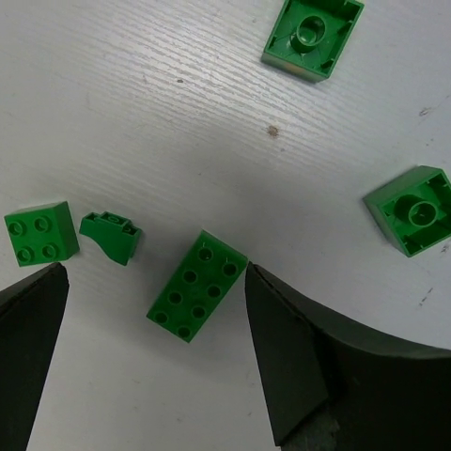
Should a hand pushing the square green brick at pixel (40, 230) toward the gripper rest on its right side, camera's view? No
If sunlight bounced off a mirror at the green fragment at pixel (211, 267) and landed on the square green brick at pixel (40, 230), which way in the frame would the reflected light travel, left or right? Left
